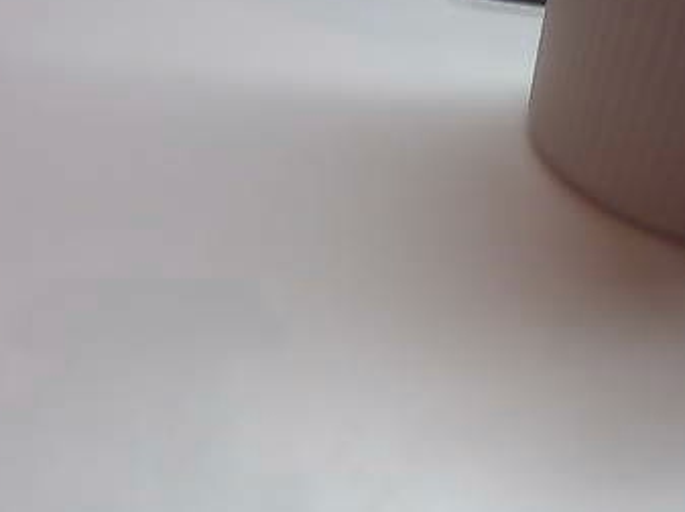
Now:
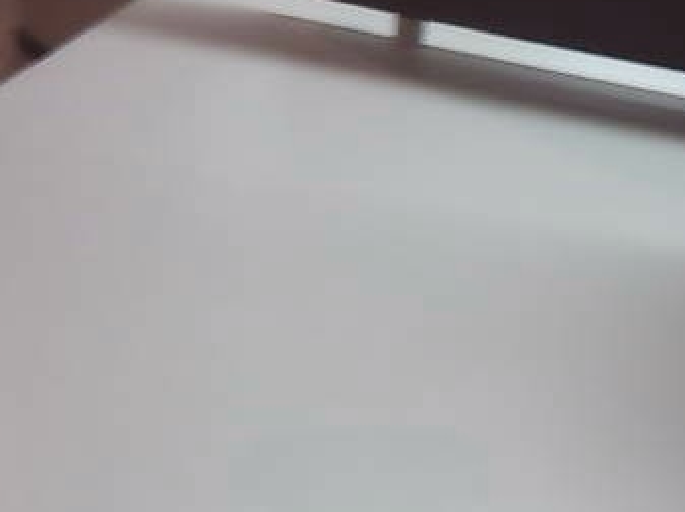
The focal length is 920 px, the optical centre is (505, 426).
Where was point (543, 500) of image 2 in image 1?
[138, 396]
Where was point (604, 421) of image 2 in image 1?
[214, 298]
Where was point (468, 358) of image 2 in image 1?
[55, 245]
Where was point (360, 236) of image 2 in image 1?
out of view
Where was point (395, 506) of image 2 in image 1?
out of view
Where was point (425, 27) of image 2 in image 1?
out of view
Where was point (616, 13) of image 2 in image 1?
out of view
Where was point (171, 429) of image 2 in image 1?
out of view
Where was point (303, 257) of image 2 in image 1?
out of view
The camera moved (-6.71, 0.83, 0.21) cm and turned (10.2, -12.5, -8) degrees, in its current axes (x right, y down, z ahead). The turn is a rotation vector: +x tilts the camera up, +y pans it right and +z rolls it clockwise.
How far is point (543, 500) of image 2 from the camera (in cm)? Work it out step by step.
In image 1: (138, 396)
Lens distortion: small
Corrected for the turn = (138, 396) rotated by (-10.2, 12.5, 8) degrees = (350, 523)
Parallax in x = 350 - 543 = -193 px
Pixels from centre = 350 - 505 = -155 px
Depth = (focal length * move right - pixels from centre * move ahead) / parallax = (920 * (-6.71) - (-155) * 0.21) / (-193) = (-6173.2 - (-32.55)) / (-193) = -6140.65 / (-193) = 31.8 cm
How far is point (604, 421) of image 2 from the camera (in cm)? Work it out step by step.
In image 1: (214, 298)
Lens distortion: small
Corrected for the turn = (214, 298) rotated by (-10.2, 12.5, 8) degrees = (434, 441)
Parallax in x = 434 - 604 = -170 px
Pixels from centre = 434 - 505 = -71 px
Depth = (focal length * move right - pixels from centre * move ahead) / parallax = (920 * (-6.71) - (-71) * 0.21) / (-170) = (-6173.2 - (-14.91)) / (-170) = -6158.29 / (-170) = 36.2 cm
